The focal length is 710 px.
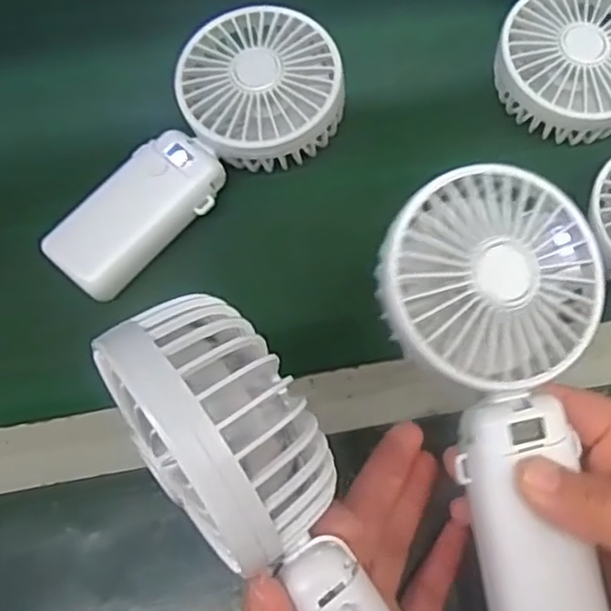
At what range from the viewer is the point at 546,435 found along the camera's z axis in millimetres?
266

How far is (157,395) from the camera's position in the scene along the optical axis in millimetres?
200

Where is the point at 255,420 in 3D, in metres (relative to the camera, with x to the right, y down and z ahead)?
(-0.015, 0.036, 0.232)

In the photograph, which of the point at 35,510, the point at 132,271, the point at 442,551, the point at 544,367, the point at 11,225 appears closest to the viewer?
the point at 544,367

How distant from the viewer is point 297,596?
22.2cm

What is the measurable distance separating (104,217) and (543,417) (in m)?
0.238

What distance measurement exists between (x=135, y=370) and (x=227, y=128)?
20.2cm

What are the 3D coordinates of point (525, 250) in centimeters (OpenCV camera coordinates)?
(8.6, -2.1, 26.6)

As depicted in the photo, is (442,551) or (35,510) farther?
(35,510)

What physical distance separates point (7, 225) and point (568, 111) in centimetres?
32.0

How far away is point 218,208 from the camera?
38.9 cm

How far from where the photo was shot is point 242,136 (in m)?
0.372

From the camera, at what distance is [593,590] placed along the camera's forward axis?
26.1 cm

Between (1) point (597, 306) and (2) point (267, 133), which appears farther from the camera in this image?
(2) point (267, 133)

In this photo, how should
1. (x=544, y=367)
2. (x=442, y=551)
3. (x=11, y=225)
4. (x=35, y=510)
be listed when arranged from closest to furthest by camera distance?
(x=544, y=367) → (x=442, y=551) → (x=35, y=510) → (x=11, y=225)

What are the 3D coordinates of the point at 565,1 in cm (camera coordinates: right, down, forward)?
(14.6, -17.1, 37.4)

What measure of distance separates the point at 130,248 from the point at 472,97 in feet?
0.676

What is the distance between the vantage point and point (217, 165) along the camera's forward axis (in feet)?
1.260

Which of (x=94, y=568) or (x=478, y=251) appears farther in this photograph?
(x=94, y=568)

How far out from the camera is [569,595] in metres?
0.260

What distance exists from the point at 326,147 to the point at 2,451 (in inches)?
8.79

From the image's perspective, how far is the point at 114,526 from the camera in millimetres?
330

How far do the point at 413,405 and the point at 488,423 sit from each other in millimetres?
84
